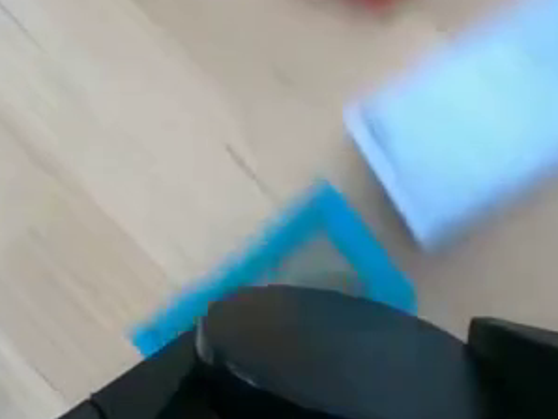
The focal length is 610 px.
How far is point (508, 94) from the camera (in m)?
0.134
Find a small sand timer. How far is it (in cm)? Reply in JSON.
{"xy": [334, 418], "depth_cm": 7.4}
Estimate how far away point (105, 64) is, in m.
0.169
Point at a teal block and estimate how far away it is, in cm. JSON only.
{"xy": [270, 268], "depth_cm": 14.7}
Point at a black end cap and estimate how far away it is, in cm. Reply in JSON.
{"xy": [336, 367], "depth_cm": 8.7}
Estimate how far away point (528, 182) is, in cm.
13.4
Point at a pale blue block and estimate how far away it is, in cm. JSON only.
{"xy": [508, 100], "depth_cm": 13.4}
